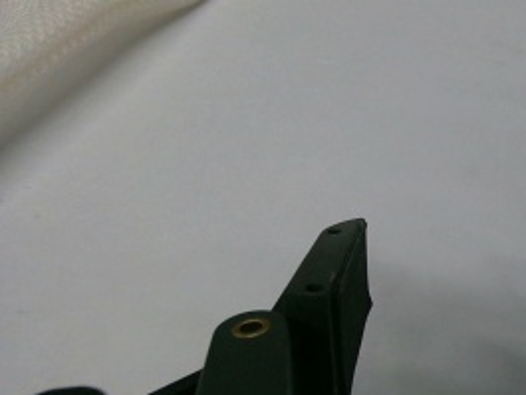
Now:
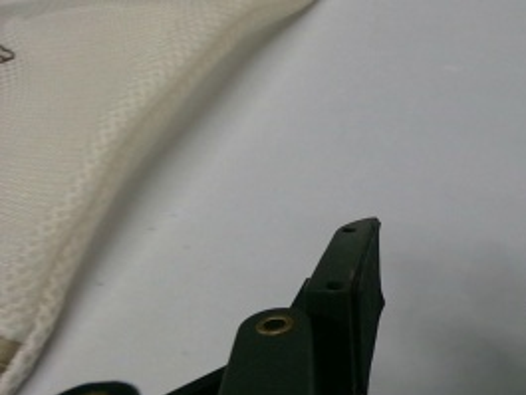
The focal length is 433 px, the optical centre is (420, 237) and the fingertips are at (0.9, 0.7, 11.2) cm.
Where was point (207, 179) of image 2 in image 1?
[70, 155]
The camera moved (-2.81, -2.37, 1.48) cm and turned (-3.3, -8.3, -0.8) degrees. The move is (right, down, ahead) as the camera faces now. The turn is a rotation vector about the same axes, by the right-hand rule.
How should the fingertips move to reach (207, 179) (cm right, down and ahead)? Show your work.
In image 1: (70, 155)
Lens distortion: small
With the camera's turn undone = (70, 155) rotated by (3.3, 8.3, 0.8) degrees = (161, 134)
Parallax in x = 161 - 207 = -46 px
Pixels from centre = 161 - 420 = -259 px
Depth = (focal length * move right - pixels from centre * move ahead) / parallax = (433 * (-2.81) - (-259) * 1.48) / (-46) = (-1216.73 - (-383.32)) / (-46) = -833.41 / (-46) = 18.1 cm
Right of the camera = (x - centre x) * depth / focal length = (207 - 420) * 18.1 / 433 = -8.9 cm
Down from the camera = (y - centre y) * depth / focal length = (179 - 237) * 18.1 / 433 = -2.4 cm
From the fingertips = (right, down, depth) - fingertips = (-8.9, -2.4, 18.1) - (0.9, 0.7, 11.2) = (-9.8, -3.1, 6.9) cm
Is that point where the fingertips would close? no
